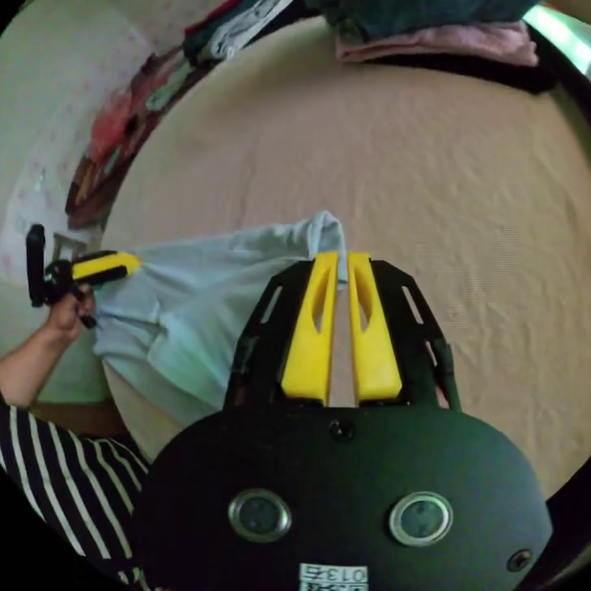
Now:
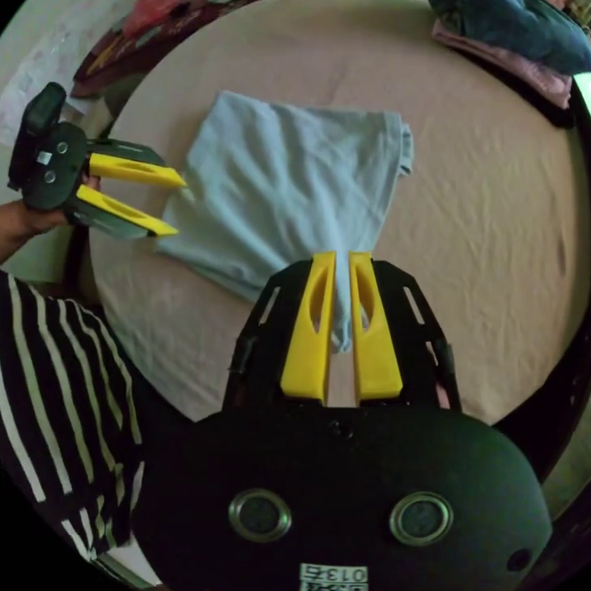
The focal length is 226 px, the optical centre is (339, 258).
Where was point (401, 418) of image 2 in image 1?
on the gripper
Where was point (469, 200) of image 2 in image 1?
[447, 284]
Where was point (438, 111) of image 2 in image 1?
[371, 163]
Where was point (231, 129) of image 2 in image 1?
[172, 277]
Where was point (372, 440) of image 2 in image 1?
on the gripper
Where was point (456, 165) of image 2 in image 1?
[415, 237]
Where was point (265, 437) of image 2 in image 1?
on the gripper
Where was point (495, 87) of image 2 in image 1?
[437, 84]
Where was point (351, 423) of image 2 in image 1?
on the gripper
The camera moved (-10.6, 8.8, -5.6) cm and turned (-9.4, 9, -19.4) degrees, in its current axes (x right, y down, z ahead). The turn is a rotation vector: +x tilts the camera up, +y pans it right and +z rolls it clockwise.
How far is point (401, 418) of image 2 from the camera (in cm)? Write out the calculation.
Same point in image 1: it moves with the camera, so can't triangulate
Estimated depth ≈ 4.6 cm
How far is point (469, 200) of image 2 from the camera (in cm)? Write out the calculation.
Same point in image 1: (447, 284)
Lens distortion: too large to triangulate
Estimated depth ≈ 25.0 cm
